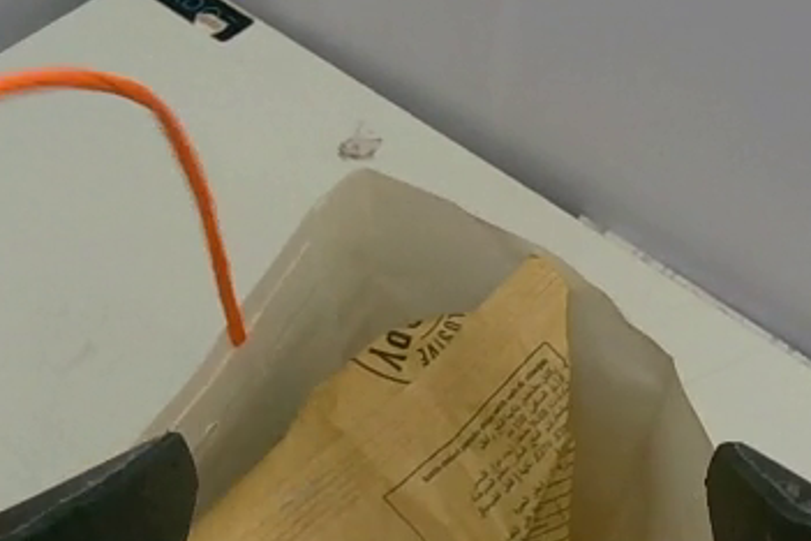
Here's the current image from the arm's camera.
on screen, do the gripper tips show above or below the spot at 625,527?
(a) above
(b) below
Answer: a
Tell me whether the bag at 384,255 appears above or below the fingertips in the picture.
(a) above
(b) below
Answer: a
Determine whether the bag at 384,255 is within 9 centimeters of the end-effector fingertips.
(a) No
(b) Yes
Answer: a
